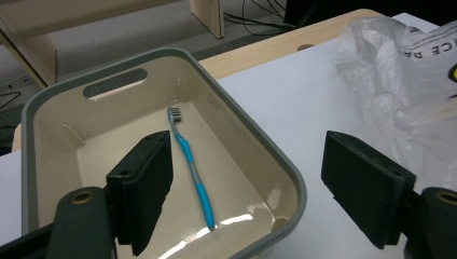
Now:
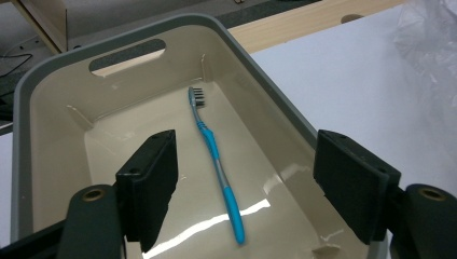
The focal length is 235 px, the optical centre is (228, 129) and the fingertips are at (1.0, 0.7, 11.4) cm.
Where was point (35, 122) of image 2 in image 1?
[37, 138]
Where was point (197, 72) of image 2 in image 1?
[175, 95]
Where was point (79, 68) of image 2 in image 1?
[74, 93]
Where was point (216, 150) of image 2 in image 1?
[191, 155]
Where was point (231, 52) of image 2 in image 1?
[199, 75]
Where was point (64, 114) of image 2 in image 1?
[60, 133]
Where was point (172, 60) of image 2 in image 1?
[154, 86]
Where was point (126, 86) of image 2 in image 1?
[115, 108]
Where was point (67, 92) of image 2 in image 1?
[63, 113]
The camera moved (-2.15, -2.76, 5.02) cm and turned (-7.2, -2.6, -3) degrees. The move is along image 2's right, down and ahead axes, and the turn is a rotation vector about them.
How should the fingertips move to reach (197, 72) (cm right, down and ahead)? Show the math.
Match in image 1: (175, 95)
Lens distortion: small
With the camera's turn undone = (175, 95) rotated by (7.2, 2.6, 3) degrees = (187, 62)
Shift in x = 187 - 197 = -10 px
Pixels from centre = 187 - 228 = -41 px
Depth = (focal length * move right - pixels from centre * move ahead) / shift = (235 * (-2.15) - (-41) * 5.02) / (-10) = (-505.25 - (-205.82)) / (-10) = -299.43 / (-10) = 29.9 cm
Right of the camera = (x - centre x) * depth / focal length = (197 - 228) * 29.9 / 235 = -3.9 cm
Down from the camera = (y - centre y) * depth / focal length = (72 - 129) * 29.9 / 235 = -7.3 cm
Offset = (right, down, depth) - fingertips = (-3.9, -7.3, 29.9) - (1.0, 0.7, 11.4) = (-4.9, -8.0, 18.5) cm
Between the fingers? no
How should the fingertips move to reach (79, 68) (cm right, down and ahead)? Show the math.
Match in image 1: (74, 93)
Lens distortion: small
With the camera's turn undone = (74, 93) rotated by (7.2, 2.6, 3) degrees = (87, 56)
Shift in y = 56 - 68 = -12 px
Pixels from centre = 56 - 129 = -73 px
Depth = (focal length * move down - pixels from centre * move ahead) / shift = (235 * (-2.76) - (-73) * 5.02) / (-12) = (-648.6 - (-366.46)) / (-12) = -282.14 / (-12) = 23.5 cm
Right of the camera ≈ -15.1 cm
Down from the camera ≈ -6.2 cm
Offset = (right, down, depth) - fingertips = (-15.1, -6.2, 23.5) - (1.0, 0.7, 11.4) = (-16.1, -6.9, 12.1) cm
Between the fingers? no
